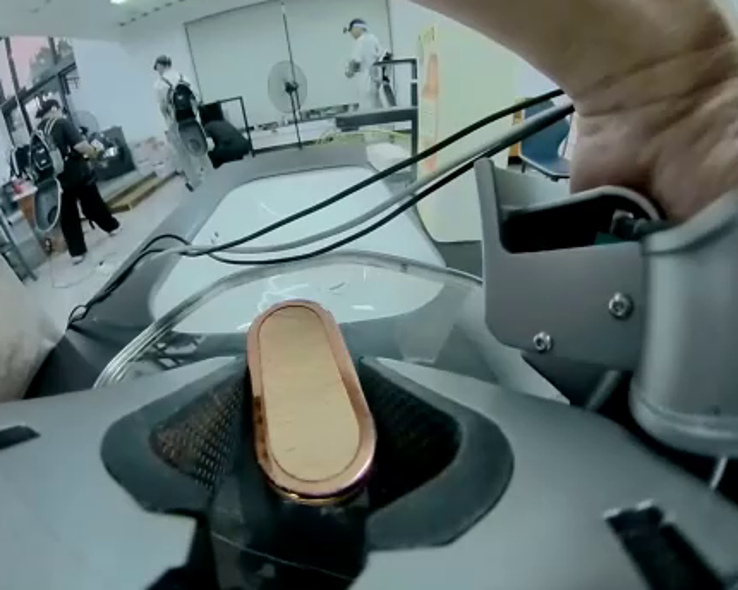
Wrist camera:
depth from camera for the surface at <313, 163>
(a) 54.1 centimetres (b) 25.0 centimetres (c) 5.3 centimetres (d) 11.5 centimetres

a

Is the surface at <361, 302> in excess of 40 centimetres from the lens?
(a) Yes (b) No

b

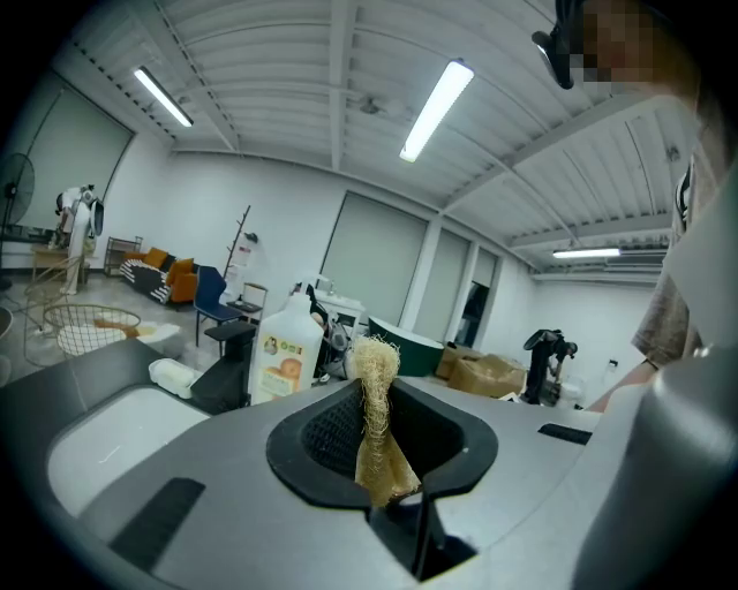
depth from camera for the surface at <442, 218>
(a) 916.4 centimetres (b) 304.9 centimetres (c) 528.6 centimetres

b

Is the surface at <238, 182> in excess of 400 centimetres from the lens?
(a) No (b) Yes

a

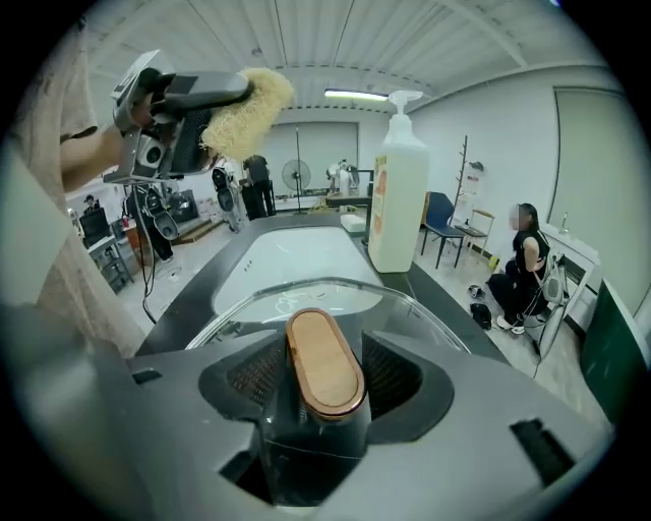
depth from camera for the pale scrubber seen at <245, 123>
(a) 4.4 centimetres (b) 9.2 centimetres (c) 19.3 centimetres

b

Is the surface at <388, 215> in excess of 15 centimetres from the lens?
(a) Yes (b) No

a

